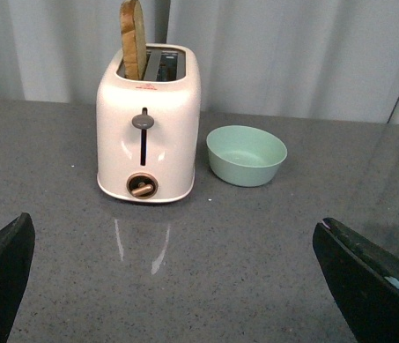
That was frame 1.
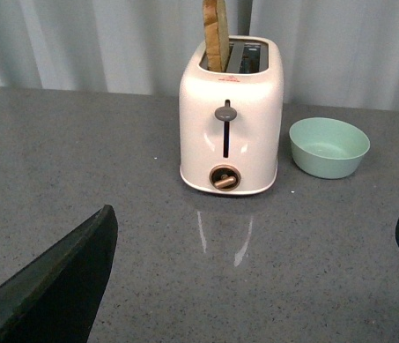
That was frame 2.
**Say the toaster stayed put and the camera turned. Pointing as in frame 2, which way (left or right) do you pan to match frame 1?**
right

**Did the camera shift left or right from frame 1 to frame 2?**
left

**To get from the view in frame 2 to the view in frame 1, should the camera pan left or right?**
right

